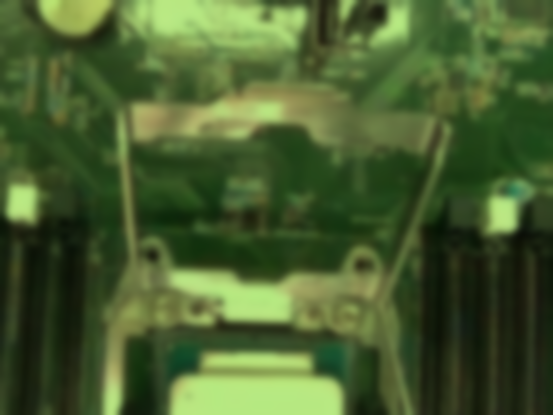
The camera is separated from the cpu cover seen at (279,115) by 16.6 cm.
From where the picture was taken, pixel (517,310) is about 16.9 cm away.
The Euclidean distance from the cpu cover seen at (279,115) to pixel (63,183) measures 6.0 cm.
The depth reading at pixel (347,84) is 17.0 cm.
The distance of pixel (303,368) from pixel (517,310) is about 5.8 cm.
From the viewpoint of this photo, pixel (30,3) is 15.4 cm away.
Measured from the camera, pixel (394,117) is 17.0 cm away.
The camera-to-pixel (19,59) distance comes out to 15.9 cm.
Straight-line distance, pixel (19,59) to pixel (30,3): 1.5 cm.
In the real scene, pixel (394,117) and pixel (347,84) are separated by 1.5 cm, point to point.
